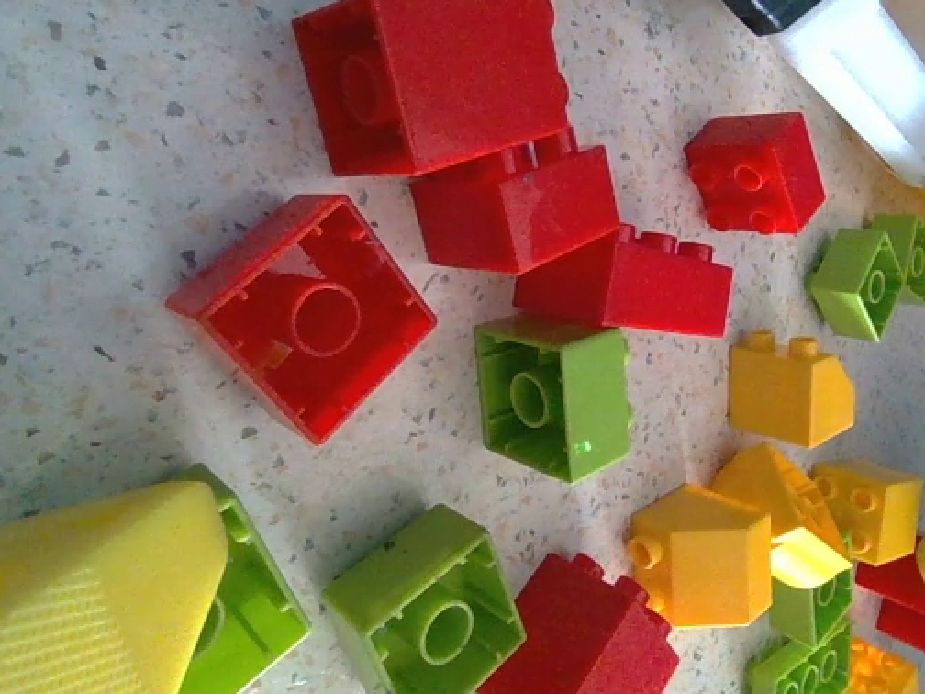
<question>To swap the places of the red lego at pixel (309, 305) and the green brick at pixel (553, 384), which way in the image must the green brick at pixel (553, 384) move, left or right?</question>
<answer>left</answer>
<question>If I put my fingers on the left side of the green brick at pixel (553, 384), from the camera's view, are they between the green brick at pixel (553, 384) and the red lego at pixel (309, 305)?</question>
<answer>yes</answer>
